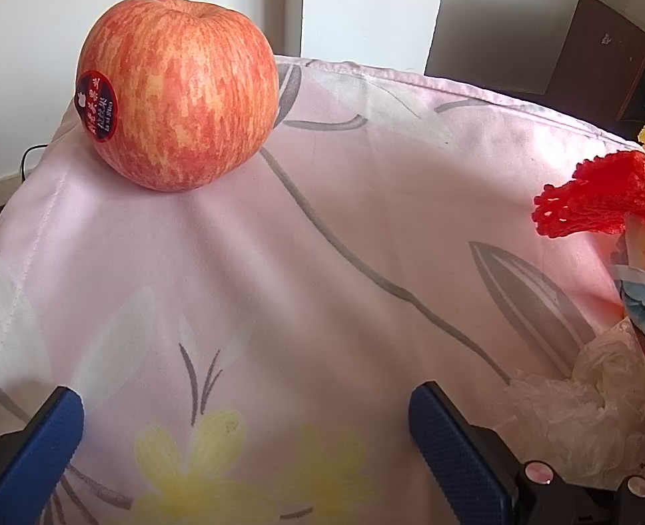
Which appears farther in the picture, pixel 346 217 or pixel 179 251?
pixel 346 217

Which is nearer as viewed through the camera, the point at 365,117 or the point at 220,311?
the point at 220,311

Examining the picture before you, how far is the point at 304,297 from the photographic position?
0.137m

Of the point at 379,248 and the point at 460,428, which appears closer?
the point at 460,428

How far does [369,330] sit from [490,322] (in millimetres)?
48

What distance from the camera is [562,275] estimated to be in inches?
6.37

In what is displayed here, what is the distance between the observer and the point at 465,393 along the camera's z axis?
0.407 ft

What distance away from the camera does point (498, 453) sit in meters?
0.080

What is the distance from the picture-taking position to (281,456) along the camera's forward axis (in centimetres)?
10.5

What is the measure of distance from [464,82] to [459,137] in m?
1.091

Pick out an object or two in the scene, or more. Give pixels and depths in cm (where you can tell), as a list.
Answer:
- crumpled clear plastic bag [579,417]
- red apple [179,90]: 11.7 cm
- pink floral cloth [319,290]: 14.0 cm

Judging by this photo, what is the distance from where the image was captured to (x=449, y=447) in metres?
0.091

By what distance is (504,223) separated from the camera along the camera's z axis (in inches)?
6.85

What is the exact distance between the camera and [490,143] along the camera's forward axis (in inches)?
8.05

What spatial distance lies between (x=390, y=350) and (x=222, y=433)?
0.058 metres

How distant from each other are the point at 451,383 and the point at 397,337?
0.079 ft

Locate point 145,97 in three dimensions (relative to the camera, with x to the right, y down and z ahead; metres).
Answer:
(-0.054, -0.054, 0.115)

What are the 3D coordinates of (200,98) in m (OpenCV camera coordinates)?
(-0.038, -0.054, 0.122)
